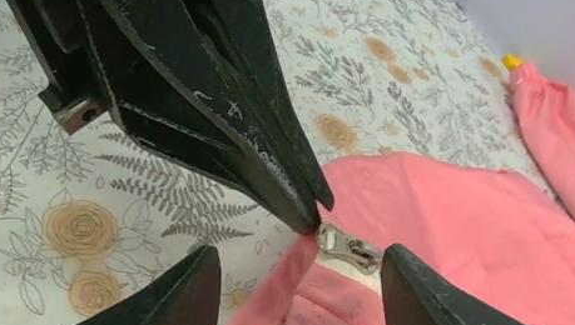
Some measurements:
Of the two, the spot at (31, 36) and the spot at (370, 15), which is closest to the camera?
=> spot at (31, 36)
Which one's nearer, the spot at (312, 308) or the spot at (543, 146)?
=> spot at (312, 308)
Measure the straight-line distance from the spot at (370, 15) to the spot at (82, 39). Give it in cm.
=> 53.3
how far is it the spot at (570, 83) to the spot at (543, 146)
Give it in cm.
=> 15.6
what is distance of the spot at (179, 56) to the camera
Give it in cm.
=> 15.4
